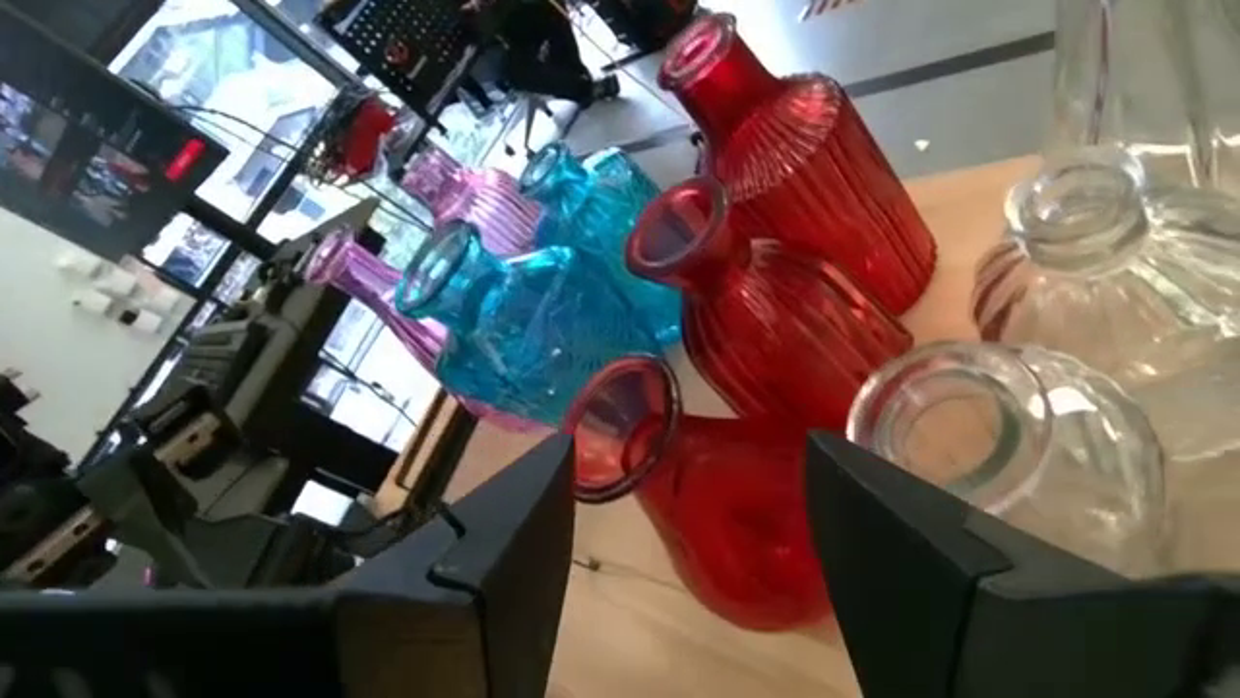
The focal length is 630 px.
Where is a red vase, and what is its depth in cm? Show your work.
Location: (712, 472)
Opposite edges: (666, 547), (771, 423)
Apparent size = sqrt((771 - 666)^2 + (547 - 423)^2) = 162 px
Physical size ≈ 5.0 cm
Depth = focal length * physical size / apparent size = 630 * 5.0 / 162 = 19.4 cm
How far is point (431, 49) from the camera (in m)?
2.090
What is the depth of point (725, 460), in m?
0.182
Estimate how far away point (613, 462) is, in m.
0.169
